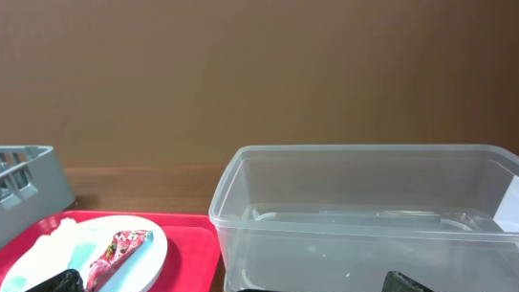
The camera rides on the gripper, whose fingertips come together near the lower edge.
sideways offset of the plate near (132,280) from fingertips - Left: 4.4 inches.
the plate offset from the fingertips along pointing direction - 7.5 inches.
